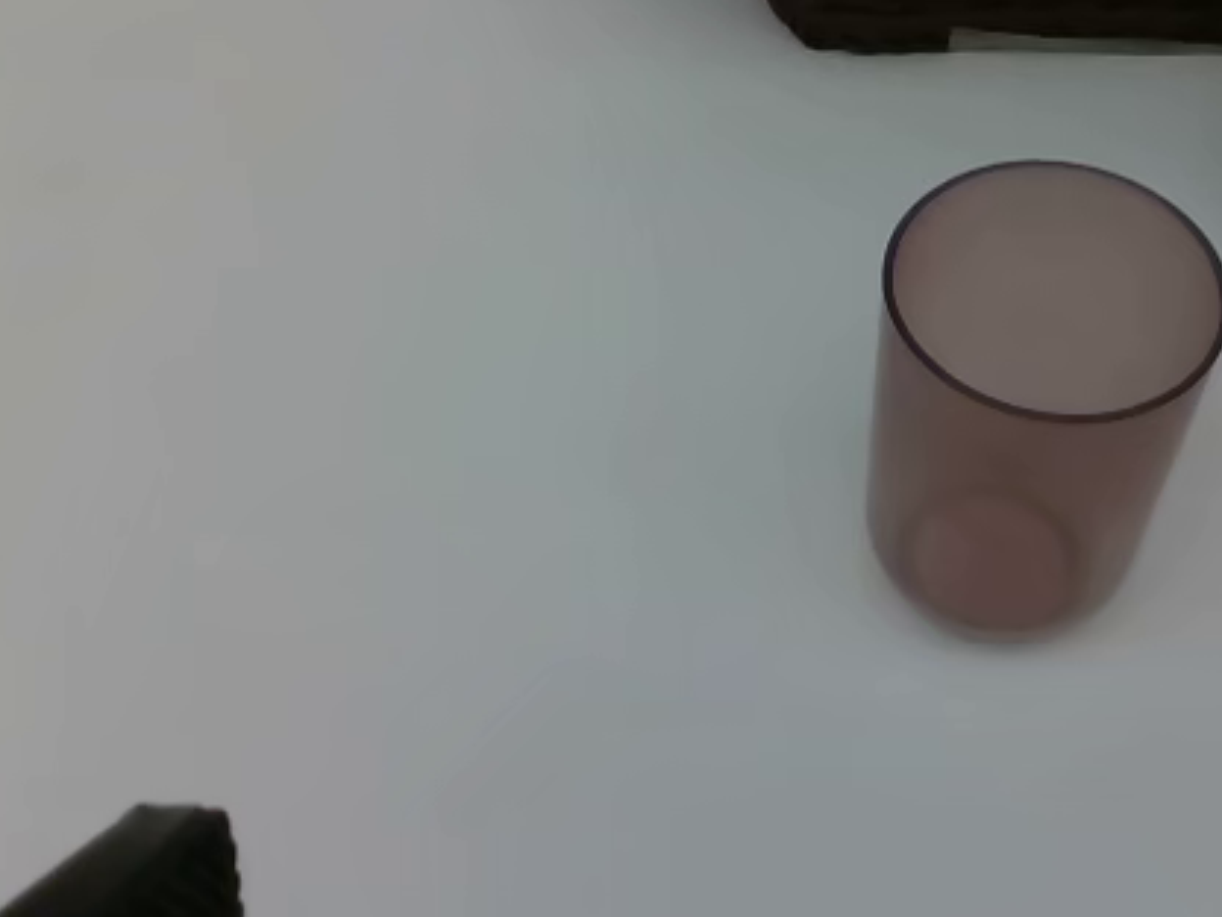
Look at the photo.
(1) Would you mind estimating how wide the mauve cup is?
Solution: approx. 6.2 centimeters
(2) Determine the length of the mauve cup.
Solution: approx. 10.5 centimeters
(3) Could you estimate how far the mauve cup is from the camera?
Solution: approx. 36.9 centimeters
